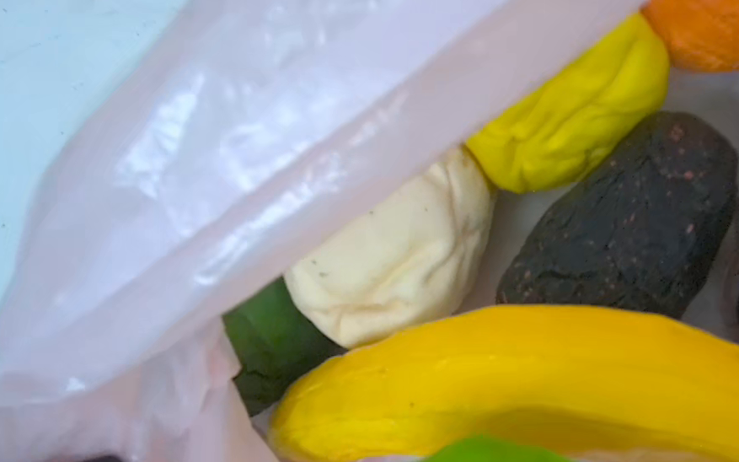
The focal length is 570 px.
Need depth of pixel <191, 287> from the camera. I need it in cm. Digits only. 10.3
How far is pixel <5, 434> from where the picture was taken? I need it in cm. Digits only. 13.6
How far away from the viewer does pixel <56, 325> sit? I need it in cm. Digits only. 11.4
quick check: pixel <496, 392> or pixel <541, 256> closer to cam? pixel <496, 392>
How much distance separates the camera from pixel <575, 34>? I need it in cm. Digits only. 7.8
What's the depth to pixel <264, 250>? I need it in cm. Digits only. 9.8
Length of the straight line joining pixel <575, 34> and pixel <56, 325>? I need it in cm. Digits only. 9.8
